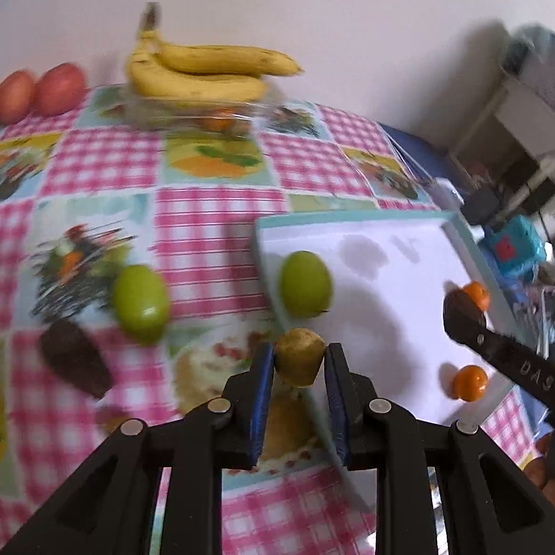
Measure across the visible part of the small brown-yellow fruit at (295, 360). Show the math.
Real span: about 2.6 cm
Endpoints: (287, 384), (308, 329)
Span in pixels = sqrt((308 - 287)^2 + (384 - 329)^2) = 59 px
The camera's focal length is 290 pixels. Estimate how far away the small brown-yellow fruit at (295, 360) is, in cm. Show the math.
Depth = focal length * real span / span in pixels = 290 * 2.6 / 59 = 12.8 cm
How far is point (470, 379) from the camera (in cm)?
21.8
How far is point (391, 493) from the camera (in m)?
0.047
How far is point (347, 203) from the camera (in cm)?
30.8
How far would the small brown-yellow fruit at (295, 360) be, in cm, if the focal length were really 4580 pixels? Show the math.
Depth = focal length * real span / span in pixels = 4580 * 2.6 / 59 = 201.8 cm
